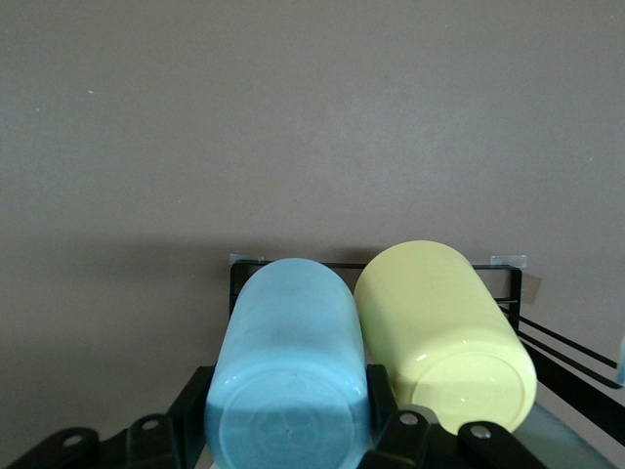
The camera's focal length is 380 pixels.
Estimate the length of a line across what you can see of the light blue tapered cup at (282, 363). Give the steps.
Real size: about 5.5 cm
Endpoints: (217, 363), (364, 363)
Size in the image = 364 - 217 = 147 px
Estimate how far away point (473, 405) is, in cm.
15.1
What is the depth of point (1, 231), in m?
0.28
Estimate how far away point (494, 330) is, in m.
0.15
